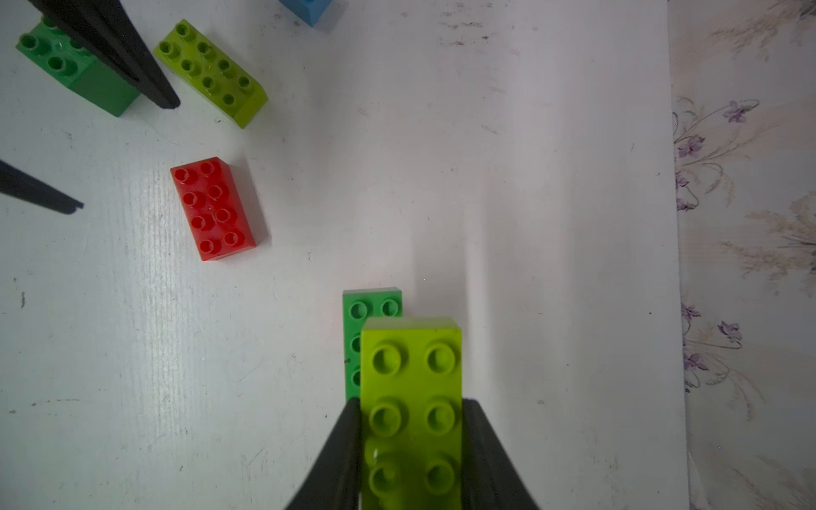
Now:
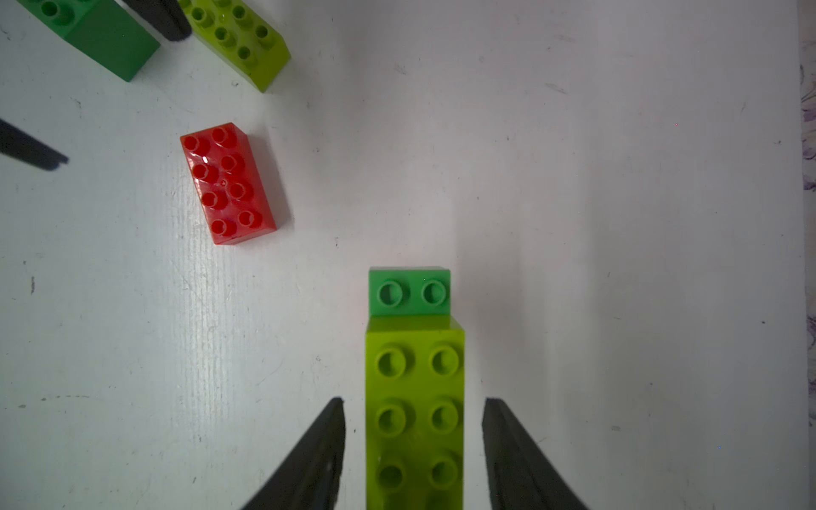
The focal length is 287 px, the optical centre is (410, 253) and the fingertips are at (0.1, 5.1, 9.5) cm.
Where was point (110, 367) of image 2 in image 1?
[100, 371]
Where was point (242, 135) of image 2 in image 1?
[226, 167]
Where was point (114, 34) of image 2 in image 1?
[109, 80]
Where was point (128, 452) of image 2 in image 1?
[118, 447]
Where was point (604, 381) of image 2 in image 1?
[532, 364]
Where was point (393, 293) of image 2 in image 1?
[360, 310]
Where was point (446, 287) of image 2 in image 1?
[399, 303]
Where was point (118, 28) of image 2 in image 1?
[113, 76]
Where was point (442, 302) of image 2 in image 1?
[396, 314]
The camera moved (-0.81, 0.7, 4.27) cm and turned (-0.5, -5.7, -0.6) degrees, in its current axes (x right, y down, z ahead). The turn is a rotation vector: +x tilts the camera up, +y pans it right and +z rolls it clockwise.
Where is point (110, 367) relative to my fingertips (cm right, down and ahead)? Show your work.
In image 1: (100, 371)
Lens distortion: small
With the camera's turn undone = (100, 371) rotated by (0.5, 5.7, 0.6) degrees = (156, 354)
Shift in x = 156 − 110 = 46 px
Pixels from centre = 156 − 410 = -254 px
Depth = (focal length × move right − pixels from centre × move ahead) ÷ shift = (287 × (-0.81) − (-254) × 4.27) ÷ 46 = (-232.47 − (-1084.58)) ÷ 46 = 852.11 ÷ 46 = 18.5 cm
Right of the camera ≈ -19.5 cm
Down from the camera ≈ 6.9 cm
Offset = (right, down, depth) − fingertips = (-19.5, 6.9, 18.5) − (0.1, 5.1, 9.5) = (-19.6, 1.8, 9.0) cm
Would closing now pinch that exact spot? no
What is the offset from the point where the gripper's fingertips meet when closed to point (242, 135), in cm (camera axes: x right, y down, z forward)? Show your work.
In image 1: (226, 167)
Lens distortion: small
With the camera's turn undone = (226, 167) rotated by (0.5, 5.7, 0.6) degrees = (264, 167)
Shift in y = 167 − 135 = 32 px
Pixels from centre = 167 − 253 = -86 px
Depth = (focal length × move down − pixels from centre × move ahead) ÷ shift = (287 × 0.7 − (-86) × 4.27) ÷ 32 = (200.9 − (-367.22)) ÷ 32 = 568.12 ÷ 32 = 17.8 cm
Right of the camera ≈ -10.5 cm
Down from the camera ≈ -6.8 cm
Offset = (right, down, depth) − fingertips = (-10.5, -6.8, 17.8) − (0.1, 5.1, 9.5) = (-10.6, -11.9, 8.3) cm
Would closing now pinch that exact spot? no
